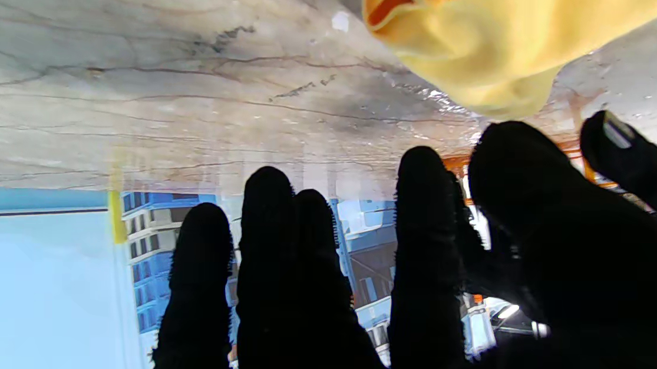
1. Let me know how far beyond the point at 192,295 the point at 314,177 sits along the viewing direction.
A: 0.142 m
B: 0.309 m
B
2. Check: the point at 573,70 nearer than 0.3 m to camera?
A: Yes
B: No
A
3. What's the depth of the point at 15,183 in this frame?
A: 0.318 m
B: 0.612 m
A
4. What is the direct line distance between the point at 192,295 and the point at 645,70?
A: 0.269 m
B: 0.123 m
A
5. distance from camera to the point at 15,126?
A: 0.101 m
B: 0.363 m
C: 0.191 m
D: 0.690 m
C
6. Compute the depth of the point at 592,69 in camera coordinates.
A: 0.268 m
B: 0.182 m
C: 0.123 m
B
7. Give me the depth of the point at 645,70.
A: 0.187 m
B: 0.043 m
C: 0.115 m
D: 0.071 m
A
